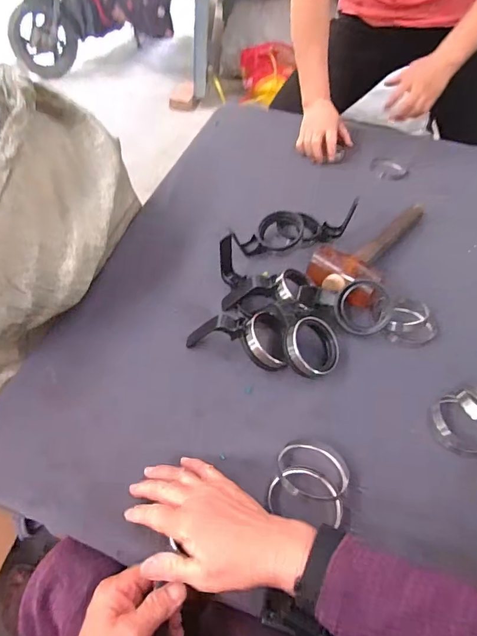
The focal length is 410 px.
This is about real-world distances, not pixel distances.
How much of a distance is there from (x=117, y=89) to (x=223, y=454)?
224.7 centimetres

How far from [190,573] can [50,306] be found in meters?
0.323

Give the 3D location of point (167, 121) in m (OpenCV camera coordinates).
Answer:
(-0.328, -0.894, 1.885)

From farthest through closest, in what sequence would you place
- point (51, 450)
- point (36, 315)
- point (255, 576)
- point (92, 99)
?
point (92, 99), point (36, 315), point (51, 450), point (255, 576)

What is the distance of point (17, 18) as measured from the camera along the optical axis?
1.956m

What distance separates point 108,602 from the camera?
318 mm

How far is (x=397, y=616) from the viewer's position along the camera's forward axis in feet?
0.934

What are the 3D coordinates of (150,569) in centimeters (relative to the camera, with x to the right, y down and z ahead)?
(-7.2, 20.6, 33.0)

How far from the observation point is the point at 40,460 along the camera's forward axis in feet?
1.360

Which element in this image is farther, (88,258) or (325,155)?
(325,155)

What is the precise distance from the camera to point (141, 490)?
1.272 feet

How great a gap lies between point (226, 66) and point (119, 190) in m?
2.050

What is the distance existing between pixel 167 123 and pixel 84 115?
140.2cm

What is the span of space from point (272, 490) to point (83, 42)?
8.469 feet

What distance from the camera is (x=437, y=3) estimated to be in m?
0.855

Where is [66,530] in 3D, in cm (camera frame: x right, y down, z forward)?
(-16.5, 20.4, 38.1)

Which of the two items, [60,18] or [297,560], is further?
[60,18]

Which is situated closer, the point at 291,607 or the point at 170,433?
the point at 291,607

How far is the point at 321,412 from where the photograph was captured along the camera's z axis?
485 mm

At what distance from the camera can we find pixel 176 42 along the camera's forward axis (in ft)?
7.809

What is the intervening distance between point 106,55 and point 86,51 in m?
0.125

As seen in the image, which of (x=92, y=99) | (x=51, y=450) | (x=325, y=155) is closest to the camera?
(x=51, y=450)

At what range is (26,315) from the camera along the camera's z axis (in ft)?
1.483
